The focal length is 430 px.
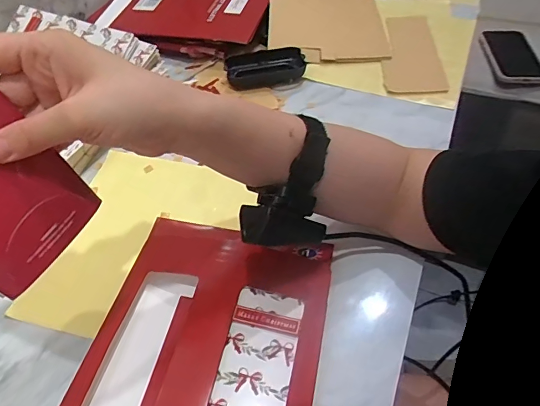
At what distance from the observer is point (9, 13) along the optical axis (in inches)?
22.17

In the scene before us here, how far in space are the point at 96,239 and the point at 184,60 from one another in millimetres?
325

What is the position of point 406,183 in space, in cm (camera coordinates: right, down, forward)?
(12.0, -1.7, 37.9)

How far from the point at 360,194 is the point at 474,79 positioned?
43.8cm

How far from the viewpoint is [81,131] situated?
235 millimetres

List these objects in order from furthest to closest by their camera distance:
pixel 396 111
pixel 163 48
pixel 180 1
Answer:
1. pixel 180 1
2. pixel 163 48
3. pixel 396 111

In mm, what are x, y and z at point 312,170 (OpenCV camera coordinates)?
(33, -25, 328)

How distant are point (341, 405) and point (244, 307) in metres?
0.11

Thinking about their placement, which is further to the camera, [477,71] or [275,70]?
[477,71]

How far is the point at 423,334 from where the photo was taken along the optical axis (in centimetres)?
99.4

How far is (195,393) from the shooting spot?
372 millimetres

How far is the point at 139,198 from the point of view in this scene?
460 millimetres

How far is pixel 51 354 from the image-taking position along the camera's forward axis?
0.38 metres

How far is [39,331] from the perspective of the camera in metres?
0.40

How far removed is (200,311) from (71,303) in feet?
0.45

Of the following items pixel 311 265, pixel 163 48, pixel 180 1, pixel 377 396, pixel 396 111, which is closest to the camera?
pixel 377 396

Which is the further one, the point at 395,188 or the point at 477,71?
the point at 477,71

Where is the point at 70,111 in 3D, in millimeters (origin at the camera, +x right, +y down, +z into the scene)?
(-110, -50, 230)

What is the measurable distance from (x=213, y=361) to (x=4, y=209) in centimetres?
22.1

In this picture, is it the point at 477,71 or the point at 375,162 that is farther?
the point at 477,71

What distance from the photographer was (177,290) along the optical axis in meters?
0.41

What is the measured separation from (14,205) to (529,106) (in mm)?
698

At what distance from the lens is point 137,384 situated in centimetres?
36.6
